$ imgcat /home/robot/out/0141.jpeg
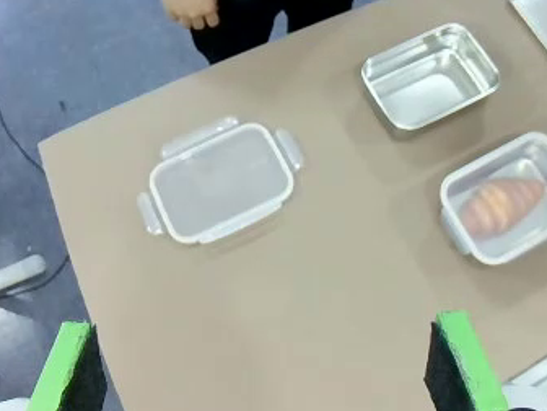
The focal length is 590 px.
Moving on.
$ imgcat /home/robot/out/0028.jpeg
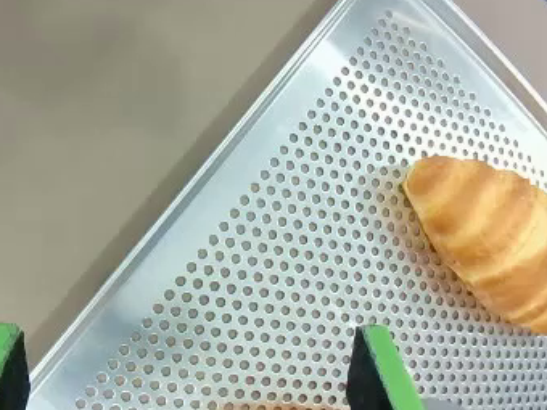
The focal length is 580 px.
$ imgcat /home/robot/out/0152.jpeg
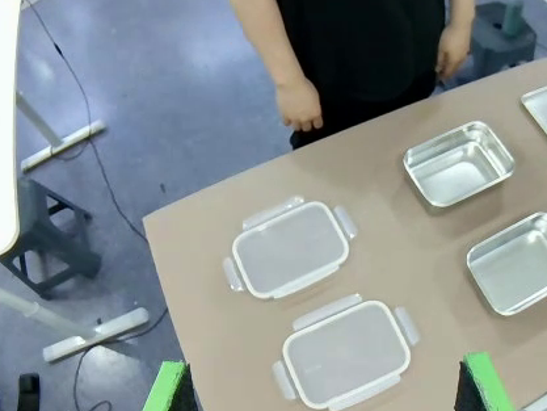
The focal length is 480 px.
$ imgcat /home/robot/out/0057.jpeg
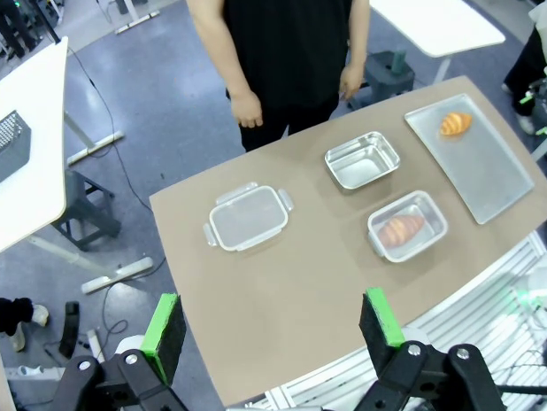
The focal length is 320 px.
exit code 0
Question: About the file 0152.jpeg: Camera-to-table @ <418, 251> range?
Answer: 78.3 cm

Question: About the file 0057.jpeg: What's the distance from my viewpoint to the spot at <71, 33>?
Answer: 285.6 cm

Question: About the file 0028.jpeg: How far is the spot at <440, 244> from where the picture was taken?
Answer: 28.7 cm

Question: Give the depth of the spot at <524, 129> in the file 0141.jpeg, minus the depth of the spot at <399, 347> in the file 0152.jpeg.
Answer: 11.2 cm

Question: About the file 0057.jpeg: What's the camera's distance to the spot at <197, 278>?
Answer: 76.7 cm

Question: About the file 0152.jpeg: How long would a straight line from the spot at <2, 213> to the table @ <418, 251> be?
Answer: 90.7 cm

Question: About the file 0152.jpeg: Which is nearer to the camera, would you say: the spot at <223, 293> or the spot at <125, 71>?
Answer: The spot at <223, 293>

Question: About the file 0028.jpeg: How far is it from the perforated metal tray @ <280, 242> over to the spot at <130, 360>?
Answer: 9.0 cm

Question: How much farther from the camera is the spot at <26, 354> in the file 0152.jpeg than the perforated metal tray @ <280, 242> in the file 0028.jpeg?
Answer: 149.2 cm

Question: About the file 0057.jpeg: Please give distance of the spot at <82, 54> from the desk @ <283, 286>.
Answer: 320.0 cm

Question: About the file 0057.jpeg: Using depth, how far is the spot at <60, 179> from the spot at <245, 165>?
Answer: 64.9 cm

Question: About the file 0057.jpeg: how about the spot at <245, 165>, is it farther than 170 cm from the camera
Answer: No

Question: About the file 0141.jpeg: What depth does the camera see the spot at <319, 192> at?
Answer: 81.1 cm

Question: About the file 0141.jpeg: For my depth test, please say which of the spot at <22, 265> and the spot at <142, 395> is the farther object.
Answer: The spot at <22, 265>

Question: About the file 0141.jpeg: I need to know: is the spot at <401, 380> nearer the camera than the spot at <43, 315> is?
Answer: Yes

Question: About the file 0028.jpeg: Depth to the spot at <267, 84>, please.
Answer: 28.5 cm

